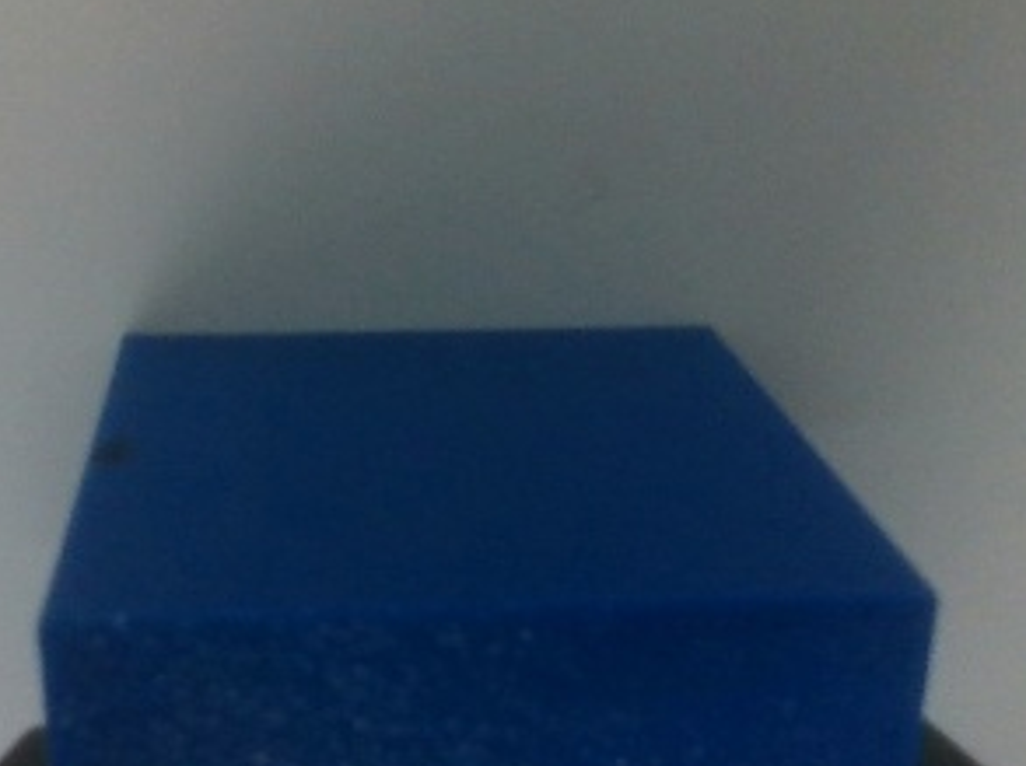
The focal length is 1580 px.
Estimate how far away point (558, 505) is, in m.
0.105
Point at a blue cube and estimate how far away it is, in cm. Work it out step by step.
Pixel: (484, 631)
Endpoints: (50, 699), (919, 699)
Size in pixels = 919 - 50 = 869 px
Real size: about 5.2 cm
Distance = focal length * real size / size in pixels = 1580 * 5.2 / 869 = 9.5 cm
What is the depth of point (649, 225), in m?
0.135
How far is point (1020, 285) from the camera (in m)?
0.140
